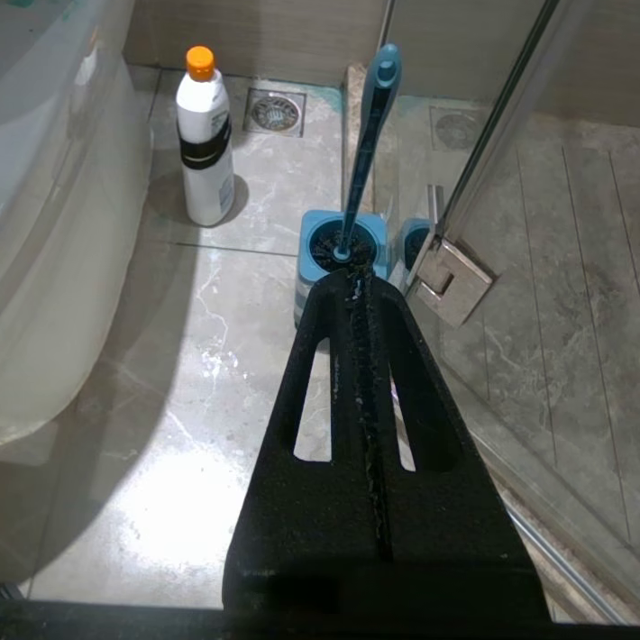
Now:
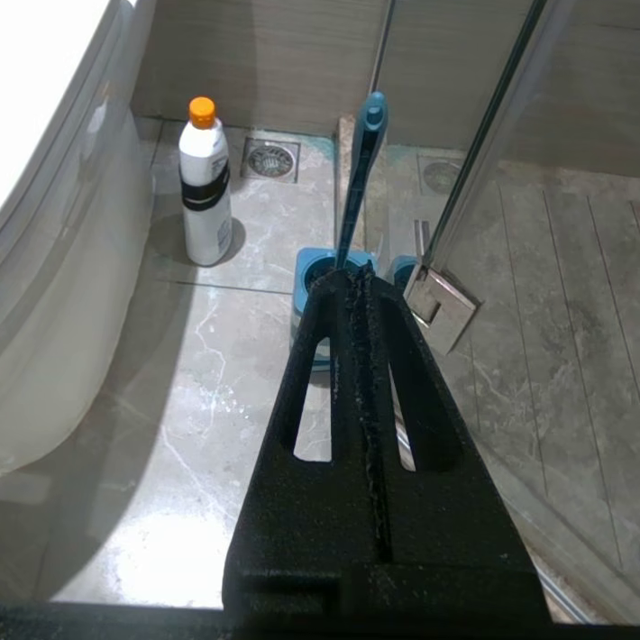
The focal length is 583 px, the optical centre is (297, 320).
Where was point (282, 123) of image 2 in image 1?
[287, 72]
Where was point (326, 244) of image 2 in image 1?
[333, 204]
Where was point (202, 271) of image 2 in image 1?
[203, 232]
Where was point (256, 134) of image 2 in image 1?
[259, 84]
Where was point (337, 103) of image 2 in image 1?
[346, 50]
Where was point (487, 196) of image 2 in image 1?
[501, 153]
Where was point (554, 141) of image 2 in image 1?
[577, 92]
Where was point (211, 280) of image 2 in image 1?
[213, 242]
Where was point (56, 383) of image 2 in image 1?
[53, 350]
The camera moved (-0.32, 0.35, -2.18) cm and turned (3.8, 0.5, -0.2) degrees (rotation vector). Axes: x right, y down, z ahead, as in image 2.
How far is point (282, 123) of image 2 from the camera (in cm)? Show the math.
Match in image 1: (287, 72)
Lens distortion: small
With the camera's turn undone = (287, 72) rotated by (-3.8, -0.5, 0.2) degrees = (283, 116)
Parallax in y = 116 - 123 = -7 px, too small to triangulate
Estimated depth: about 107.6 cm
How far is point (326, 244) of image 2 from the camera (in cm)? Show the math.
Match in image 1: (333, 204)
Lens distortion: small
With the camera's turn undone = (333, 204) rotated by (-3.8, -0.5, 0.2) degrees = (328, 244)
Parallax in x = 328 - 326 = 2 px, too small to triangulate
Estimated depth: about 98.3 cm
